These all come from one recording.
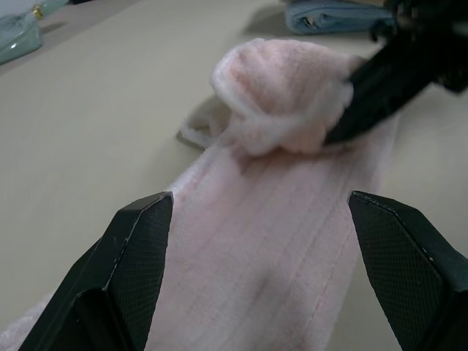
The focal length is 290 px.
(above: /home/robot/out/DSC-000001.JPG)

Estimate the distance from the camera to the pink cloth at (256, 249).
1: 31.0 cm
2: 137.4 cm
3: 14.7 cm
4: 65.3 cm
3
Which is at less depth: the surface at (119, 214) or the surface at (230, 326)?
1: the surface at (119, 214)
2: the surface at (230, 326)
1
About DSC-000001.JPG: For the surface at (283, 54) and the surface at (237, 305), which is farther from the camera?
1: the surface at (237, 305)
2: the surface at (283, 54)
2
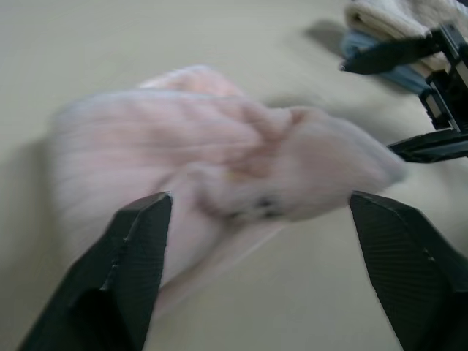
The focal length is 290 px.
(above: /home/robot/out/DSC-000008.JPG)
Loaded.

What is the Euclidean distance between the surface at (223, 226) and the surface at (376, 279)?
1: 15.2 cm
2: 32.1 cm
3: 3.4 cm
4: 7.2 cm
4
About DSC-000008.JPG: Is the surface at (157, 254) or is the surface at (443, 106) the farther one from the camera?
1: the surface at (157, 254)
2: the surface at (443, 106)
2
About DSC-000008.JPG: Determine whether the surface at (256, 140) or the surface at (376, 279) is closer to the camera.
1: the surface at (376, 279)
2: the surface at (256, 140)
1
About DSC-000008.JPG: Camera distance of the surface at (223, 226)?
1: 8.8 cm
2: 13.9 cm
2
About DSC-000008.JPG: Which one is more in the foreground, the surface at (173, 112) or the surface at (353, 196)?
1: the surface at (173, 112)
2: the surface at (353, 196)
2
